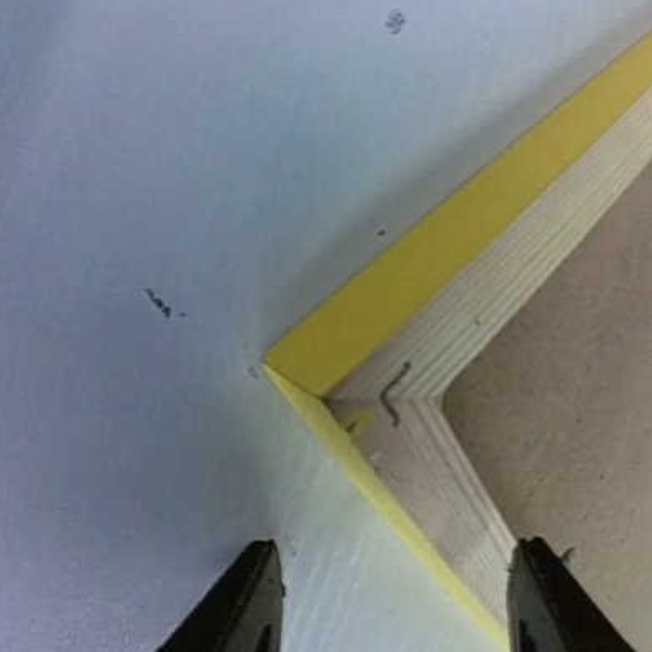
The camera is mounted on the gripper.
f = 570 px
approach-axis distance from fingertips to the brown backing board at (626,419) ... 2.4 in
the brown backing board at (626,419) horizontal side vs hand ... right
